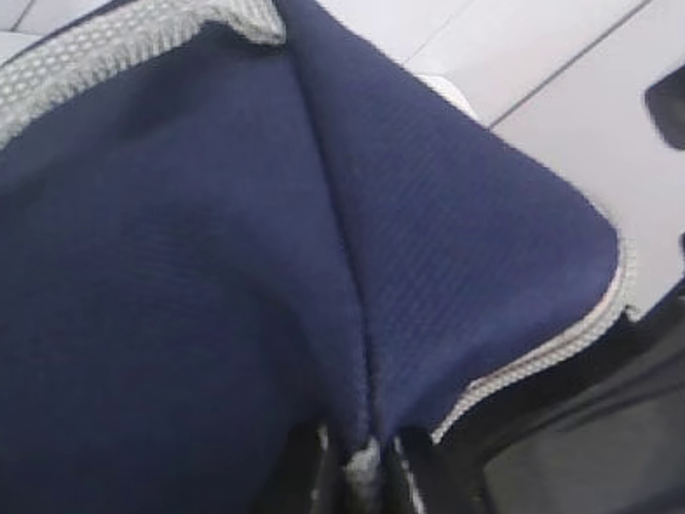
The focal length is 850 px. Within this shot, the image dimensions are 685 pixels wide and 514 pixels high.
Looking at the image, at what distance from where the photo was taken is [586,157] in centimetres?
90.0

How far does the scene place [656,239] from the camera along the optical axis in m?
0.871

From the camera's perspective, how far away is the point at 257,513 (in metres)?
0.091

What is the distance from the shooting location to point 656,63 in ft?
2.793

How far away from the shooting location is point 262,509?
9.2cm
